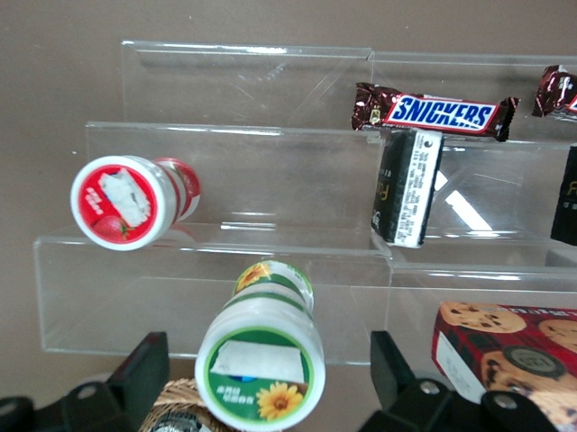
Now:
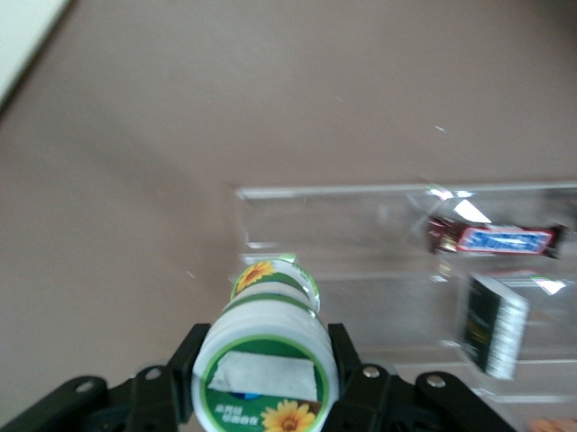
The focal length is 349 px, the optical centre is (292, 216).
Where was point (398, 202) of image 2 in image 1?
[321, 72]
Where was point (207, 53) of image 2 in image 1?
out of view
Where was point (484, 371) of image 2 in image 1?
[386, 238]
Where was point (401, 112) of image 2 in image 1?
out of view
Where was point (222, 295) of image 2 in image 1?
hidden
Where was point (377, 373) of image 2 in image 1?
on the gripper
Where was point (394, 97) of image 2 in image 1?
out of view
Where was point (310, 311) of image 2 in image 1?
moved
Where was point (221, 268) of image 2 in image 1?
[102, 139]
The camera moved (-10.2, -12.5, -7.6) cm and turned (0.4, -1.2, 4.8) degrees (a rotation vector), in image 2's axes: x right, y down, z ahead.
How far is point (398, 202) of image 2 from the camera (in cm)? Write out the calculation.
In image 1: (321, 72)
Lens distortion: small
Corrected for the turn = (321, 72) rotated by (-0.4, 1.2, -4.8) degrees = (316, 72)
Shift in y = 72 − 202 = -130 px
Pixels from centre = 72 − 216 = -144 px
Depth = (focal length × move down − pixels from centre × move ahead) ÷ shift = (349 × (-12.5) − (-144) × (-7.6)) ÷ (-130) = (-4362.5 − 1094.4) ÷ (-130) = -5456.9 ÷ (-130) = 42.0 cm
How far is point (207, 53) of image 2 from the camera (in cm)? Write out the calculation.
In image 1: out of view, so can't triangulate
Depth ≈ 39.0 cm
